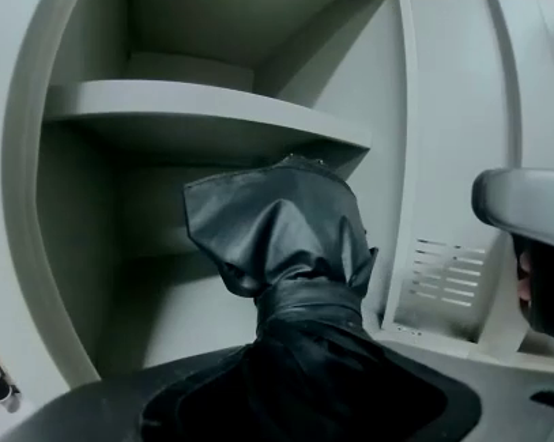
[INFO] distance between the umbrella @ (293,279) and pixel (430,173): 16.3 cm
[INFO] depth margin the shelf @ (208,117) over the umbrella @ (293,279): 3.5 cm
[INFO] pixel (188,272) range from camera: 35.6 cm
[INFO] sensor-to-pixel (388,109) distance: 18.3 cm
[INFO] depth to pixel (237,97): 13.6 cm
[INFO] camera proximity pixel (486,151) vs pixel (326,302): Pixel (326,302)
